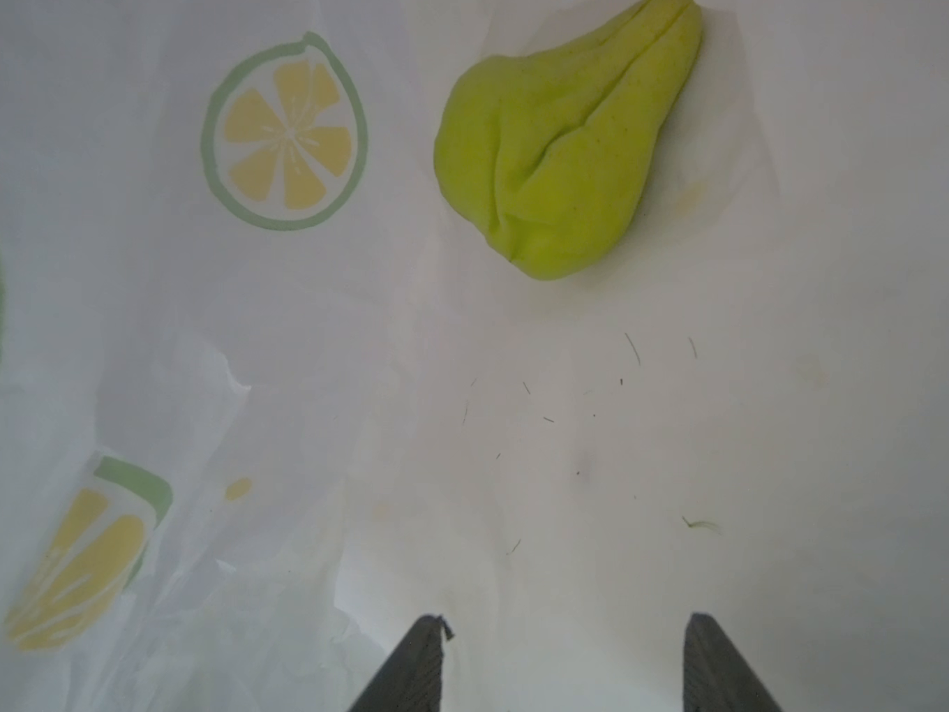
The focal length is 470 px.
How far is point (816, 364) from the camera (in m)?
0.097
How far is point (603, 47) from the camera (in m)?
0.118
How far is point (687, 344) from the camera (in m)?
0.121
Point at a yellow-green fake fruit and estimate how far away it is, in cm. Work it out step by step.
Location: (555, 118)
Edge pixels: (461, 76), (652, 151)
Size in the image = sqrt((652 - 461)**2 + (151 - 76)**2) = 205 px
Physical size ~ 5.4 cm
Distance = focal length * physical size / size in the image = 470 * 5.4 / 205 = 12.4 cm
